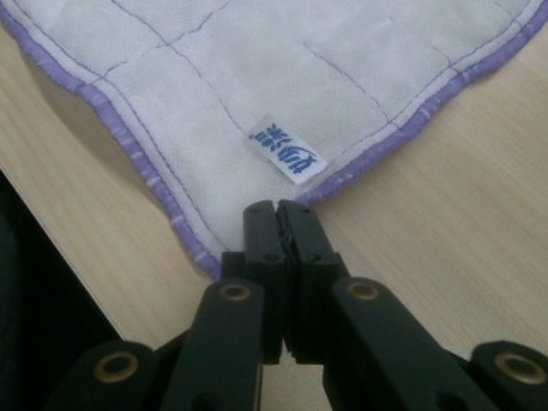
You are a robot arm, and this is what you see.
A straight line from the point at (487, 117) to the cloth @ (264, 77) would be 90 mm long.
A straight line from the point at (487, 23) to the small white label @ (288, 151) would be 125 mm long.
A straight line from the point at (178, 295) to the point at (387, 110) would be 103 mm long.
